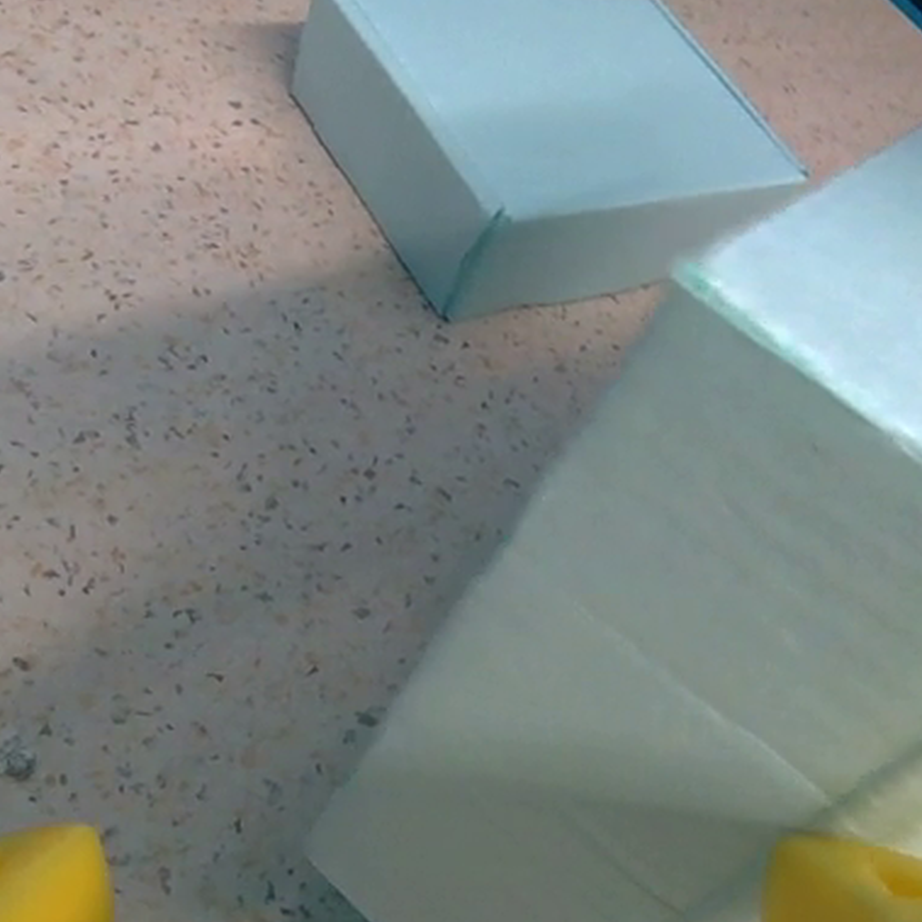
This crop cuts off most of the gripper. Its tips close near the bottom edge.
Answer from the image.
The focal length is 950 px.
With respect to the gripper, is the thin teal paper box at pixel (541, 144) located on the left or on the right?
right

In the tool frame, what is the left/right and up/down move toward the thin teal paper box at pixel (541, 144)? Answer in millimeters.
right: 29 / up: 48

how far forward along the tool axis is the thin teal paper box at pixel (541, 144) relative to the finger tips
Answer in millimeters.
237

